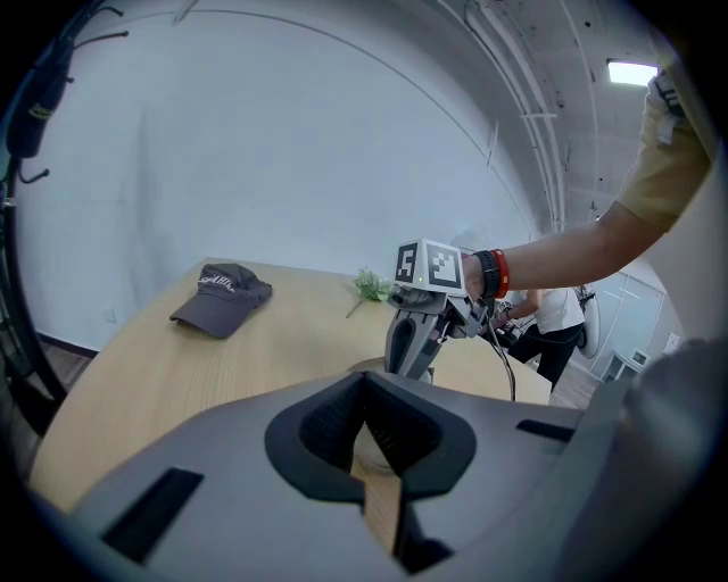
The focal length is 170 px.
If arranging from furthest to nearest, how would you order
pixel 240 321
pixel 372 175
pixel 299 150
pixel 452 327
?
1. pixel 372 175
2. pixel 299 150
3. pixel 240 321
4. pixel 452 327

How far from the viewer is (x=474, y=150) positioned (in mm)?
1267

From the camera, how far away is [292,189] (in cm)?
76.4

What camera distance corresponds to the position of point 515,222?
2165mm

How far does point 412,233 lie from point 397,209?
22.8 centimetres

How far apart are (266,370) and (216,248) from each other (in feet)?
2.604

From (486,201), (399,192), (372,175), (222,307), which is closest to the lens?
(222,307)

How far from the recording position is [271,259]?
0.838 metres

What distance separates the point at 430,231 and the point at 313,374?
1.378 m

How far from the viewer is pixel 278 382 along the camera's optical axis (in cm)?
22.5

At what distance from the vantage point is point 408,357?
0.213 metres

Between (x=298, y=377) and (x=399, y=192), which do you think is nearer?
(x=298, y=377)

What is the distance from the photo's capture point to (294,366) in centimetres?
26.6

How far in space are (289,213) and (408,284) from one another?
826mm

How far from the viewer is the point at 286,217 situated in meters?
0.802

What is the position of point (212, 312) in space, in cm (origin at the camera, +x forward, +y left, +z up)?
(25.0, 27.7, -4.3)

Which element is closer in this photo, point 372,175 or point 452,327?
point 452,327

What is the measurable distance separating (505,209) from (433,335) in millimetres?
2758

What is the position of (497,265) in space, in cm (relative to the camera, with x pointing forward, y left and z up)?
(21.2, -19.1, 3.4)

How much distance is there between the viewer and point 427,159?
106.7 centimetres

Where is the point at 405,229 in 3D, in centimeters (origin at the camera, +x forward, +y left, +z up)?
(119.6, -29.1, 43.4)

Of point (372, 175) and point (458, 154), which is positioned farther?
point (458, 154)

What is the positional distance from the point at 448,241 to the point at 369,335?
55.82 inches
